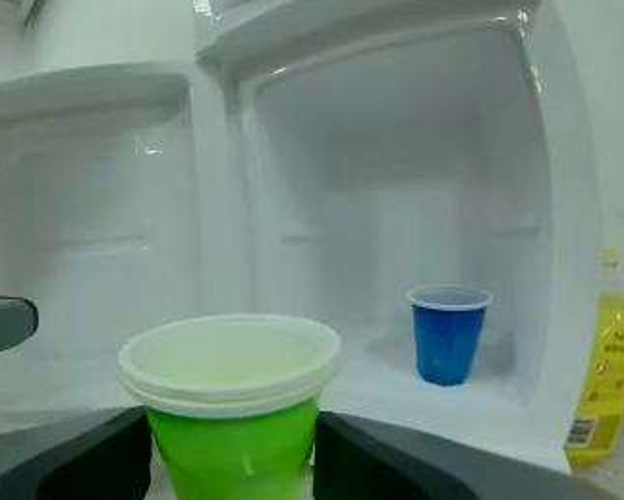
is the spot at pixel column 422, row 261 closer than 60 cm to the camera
yep
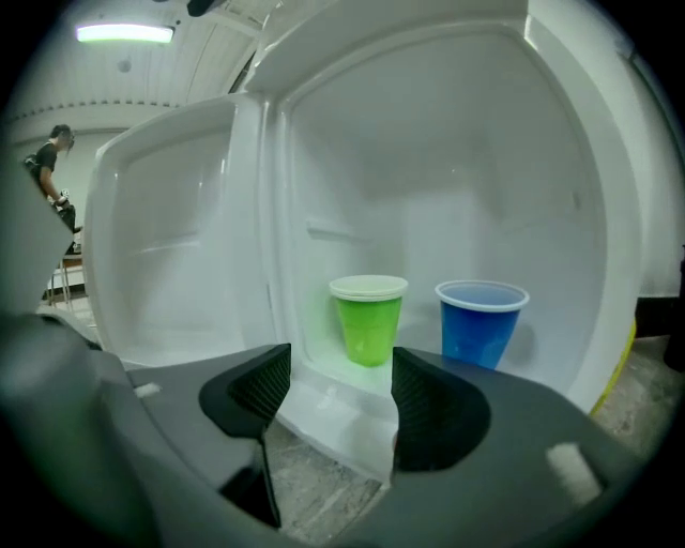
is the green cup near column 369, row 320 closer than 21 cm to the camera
yep
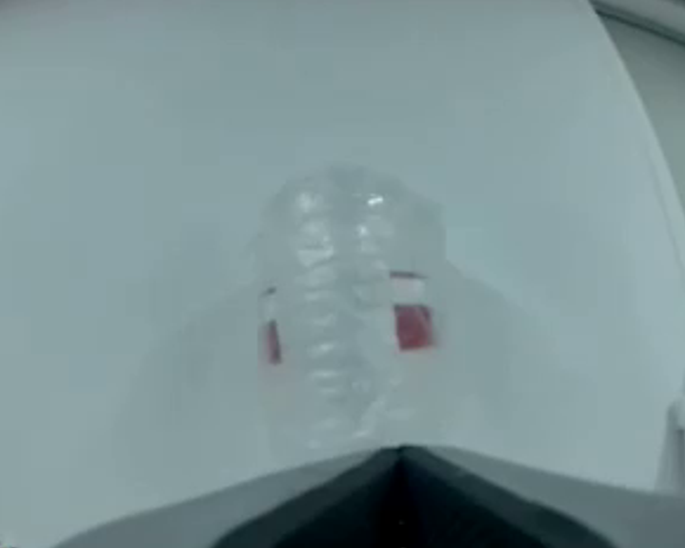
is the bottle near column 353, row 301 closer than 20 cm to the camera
nope
